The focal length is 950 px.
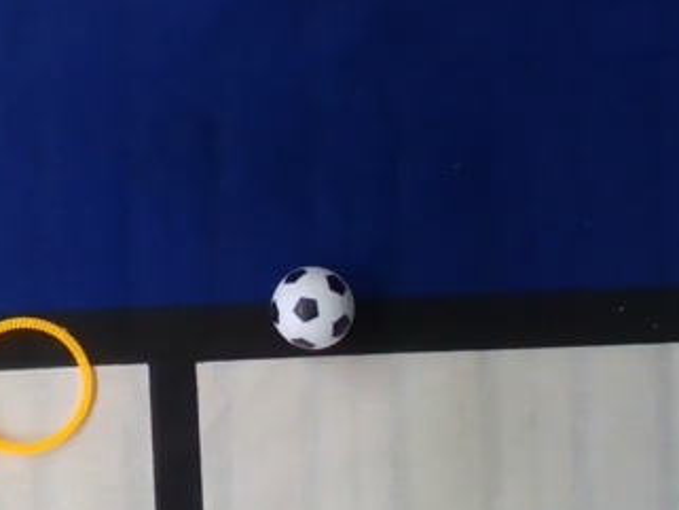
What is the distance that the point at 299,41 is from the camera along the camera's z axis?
424 mm

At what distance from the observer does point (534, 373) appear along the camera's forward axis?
17.03 inches

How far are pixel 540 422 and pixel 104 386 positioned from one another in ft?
0.630

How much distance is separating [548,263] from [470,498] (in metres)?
0.109

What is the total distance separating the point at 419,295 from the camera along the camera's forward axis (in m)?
0.427

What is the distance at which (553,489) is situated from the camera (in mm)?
432

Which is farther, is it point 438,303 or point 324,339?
point 438,303

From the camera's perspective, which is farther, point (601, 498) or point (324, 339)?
point (601, 498)

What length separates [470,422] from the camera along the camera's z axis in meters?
0.428

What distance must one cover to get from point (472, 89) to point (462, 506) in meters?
0.183

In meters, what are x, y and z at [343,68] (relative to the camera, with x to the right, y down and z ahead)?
(0.002, -0.082, 0.426)

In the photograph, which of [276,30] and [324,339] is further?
[276,30]

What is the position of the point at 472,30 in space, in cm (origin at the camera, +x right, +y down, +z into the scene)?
(5.8, -9.8, 43.4)

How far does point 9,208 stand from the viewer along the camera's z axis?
1.329 feet

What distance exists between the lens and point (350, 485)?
1.381 ft

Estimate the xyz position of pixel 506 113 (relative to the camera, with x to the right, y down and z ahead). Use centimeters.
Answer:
(7.3, -6.2, 43.5)

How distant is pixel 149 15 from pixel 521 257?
195 mm

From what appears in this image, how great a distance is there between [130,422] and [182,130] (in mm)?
130

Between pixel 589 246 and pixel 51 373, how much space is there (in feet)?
0.796

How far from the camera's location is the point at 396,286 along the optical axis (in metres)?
0.426

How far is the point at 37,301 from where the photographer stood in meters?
0.406
